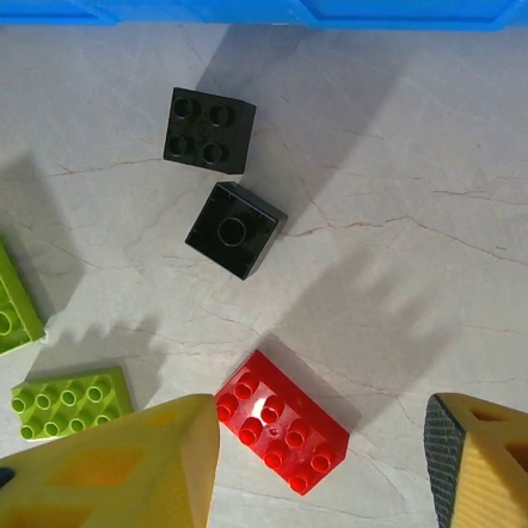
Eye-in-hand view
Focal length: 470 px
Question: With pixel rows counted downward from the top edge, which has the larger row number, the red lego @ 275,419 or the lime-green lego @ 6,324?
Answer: the red lego

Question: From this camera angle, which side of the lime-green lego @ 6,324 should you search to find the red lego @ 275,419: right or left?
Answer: right

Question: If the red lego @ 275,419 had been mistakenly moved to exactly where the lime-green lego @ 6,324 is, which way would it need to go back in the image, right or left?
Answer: right

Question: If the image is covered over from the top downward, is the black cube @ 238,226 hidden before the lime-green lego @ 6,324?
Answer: yes

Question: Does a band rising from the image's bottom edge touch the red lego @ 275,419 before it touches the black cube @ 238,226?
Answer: yes

